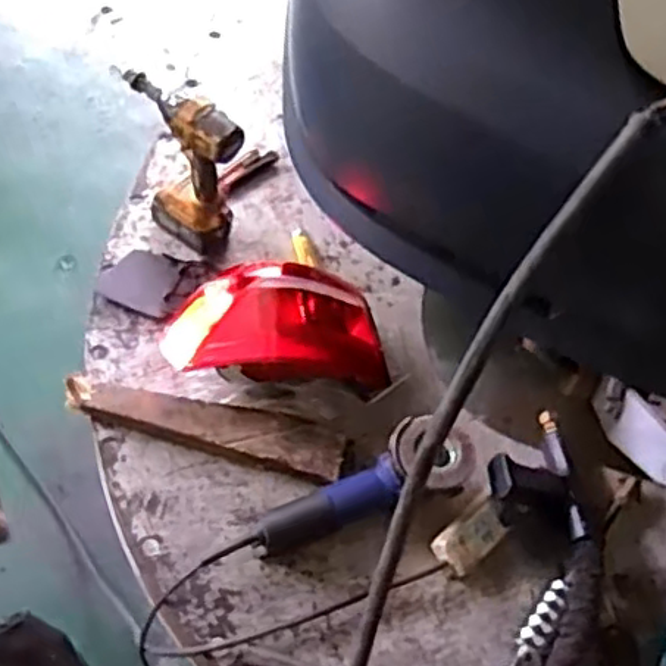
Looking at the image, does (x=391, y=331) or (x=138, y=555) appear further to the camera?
(x=391, y=331)

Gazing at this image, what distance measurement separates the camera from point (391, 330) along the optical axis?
1.253 metres

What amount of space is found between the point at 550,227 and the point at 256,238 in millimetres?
710

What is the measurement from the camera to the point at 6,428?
1594 mm

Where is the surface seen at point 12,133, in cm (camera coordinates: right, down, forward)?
(-81.1, -50.3, 204.5)

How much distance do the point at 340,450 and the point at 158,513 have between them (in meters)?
0.246

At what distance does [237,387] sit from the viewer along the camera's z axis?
1130 mm

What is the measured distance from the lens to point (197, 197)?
4.007ft

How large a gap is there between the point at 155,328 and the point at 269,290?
0.188 m

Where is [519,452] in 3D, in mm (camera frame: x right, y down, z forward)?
(253, 164, 1157)

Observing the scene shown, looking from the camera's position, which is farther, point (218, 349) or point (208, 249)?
point (208, 249)

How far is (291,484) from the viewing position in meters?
1.073

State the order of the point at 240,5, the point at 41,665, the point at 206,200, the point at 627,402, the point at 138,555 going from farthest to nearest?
the point at 240,5
the point at 627,402
the point at 206,200
the point at 138,555
the point at 41,665

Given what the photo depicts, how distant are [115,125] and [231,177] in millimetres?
902

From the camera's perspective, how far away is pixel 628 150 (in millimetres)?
609

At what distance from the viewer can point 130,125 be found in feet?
7.017

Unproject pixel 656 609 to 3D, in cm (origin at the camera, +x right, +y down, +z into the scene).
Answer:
(40.3, 34.7, 107.0)

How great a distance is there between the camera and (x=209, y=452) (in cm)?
109.3

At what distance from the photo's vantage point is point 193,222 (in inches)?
47.75

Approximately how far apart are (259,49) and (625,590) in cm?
112.2

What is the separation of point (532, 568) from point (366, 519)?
0.219 metres

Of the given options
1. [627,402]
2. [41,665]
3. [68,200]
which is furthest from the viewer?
[68,200]

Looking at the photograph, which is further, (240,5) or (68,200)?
(68,200)
